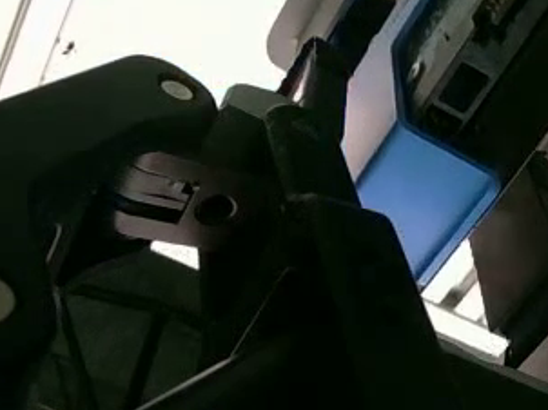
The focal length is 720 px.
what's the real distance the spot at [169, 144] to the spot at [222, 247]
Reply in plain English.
It's about 1.8 centimeters.
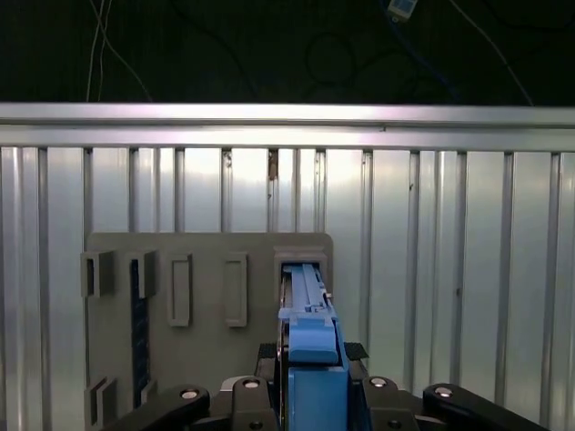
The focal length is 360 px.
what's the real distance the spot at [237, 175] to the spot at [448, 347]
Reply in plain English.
It's about 23.3 centimeters.
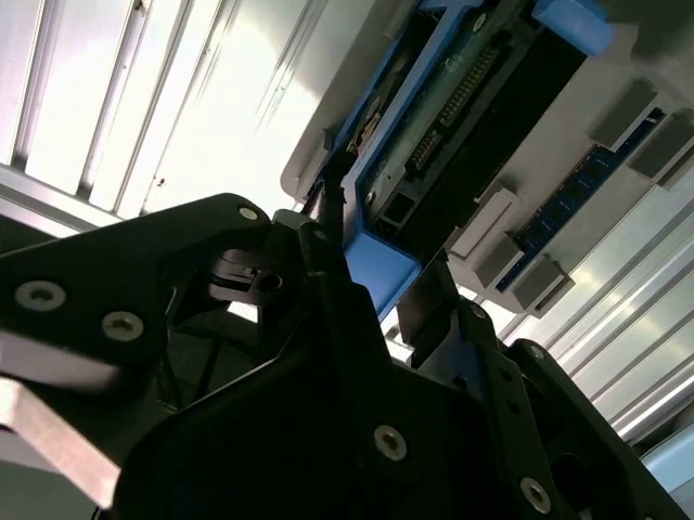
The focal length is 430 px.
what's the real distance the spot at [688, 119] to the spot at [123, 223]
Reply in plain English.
It's about 31.0 centimeters.
